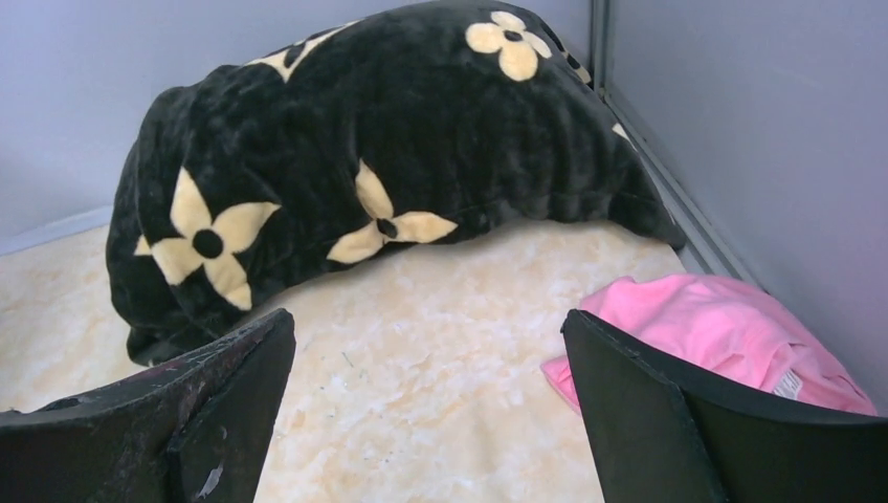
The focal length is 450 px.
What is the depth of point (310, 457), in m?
0.433
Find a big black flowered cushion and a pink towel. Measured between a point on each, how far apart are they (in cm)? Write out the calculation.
Big black flowered cushion: at (415, 130), depth ≈ 45.1 cm
Pink towel: at (707, 319), depth ≈ 35.9 cm
Offset across the image ≈ 29.7 cm
Depth offset = 45.1 - 35.9 = 9.2 cm
Total distance = sqrt(offset across the image^2 + depth offset^2) = sqrt(29.7^2 + 9.2^2) = 31.1 cm
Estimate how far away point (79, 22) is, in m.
0.567
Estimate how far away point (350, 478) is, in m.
0.414
